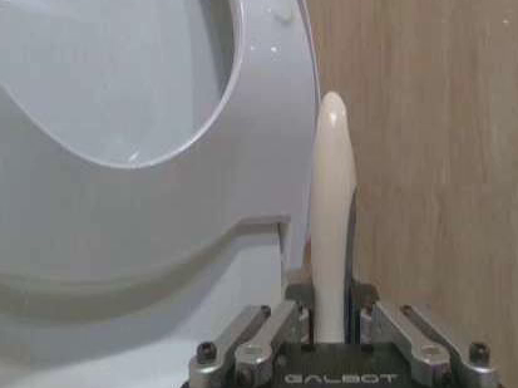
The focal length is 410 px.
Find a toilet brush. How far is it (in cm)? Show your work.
Position in the image: (333, 202)
Edge pixels: (310, 216), (352, 219)
Size in pixels = √((352 − 310)² + (219 − 216)²) = 42 px
Physical size ≈ 1.9 cm
Distance = focal length × physical size ÷ size in pixels = 410 × 1.9 ÷ 42 = 18.5 cm
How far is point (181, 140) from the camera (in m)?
0.380
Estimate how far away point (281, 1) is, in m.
0.418
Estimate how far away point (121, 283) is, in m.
0.309
